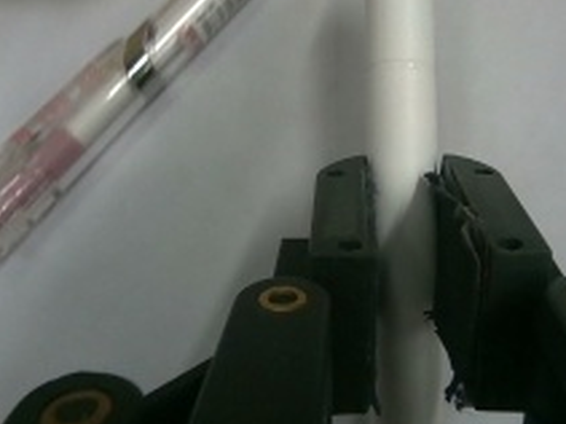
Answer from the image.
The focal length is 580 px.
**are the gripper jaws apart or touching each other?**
They're apart, with a gap between them.

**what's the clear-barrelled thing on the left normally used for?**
writing

**Which one is more in the foreground, the spot at (304, 100) or the white marker seen at (398, 55)?**
white marker seen at (398, 55)

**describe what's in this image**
Black gripper jaws sit either side of a smooth white cylindrical object on a pale surface, with a clear and pink pen lying diagonally at upper left.

